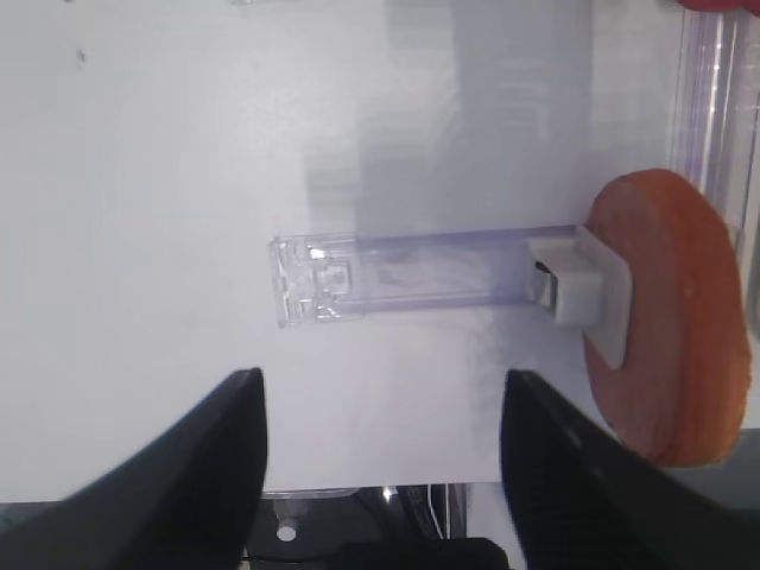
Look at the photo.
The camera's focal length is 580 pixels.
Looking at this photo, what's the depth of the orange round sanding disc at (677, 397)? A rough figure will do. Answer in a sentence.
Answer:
That's 16 cm.
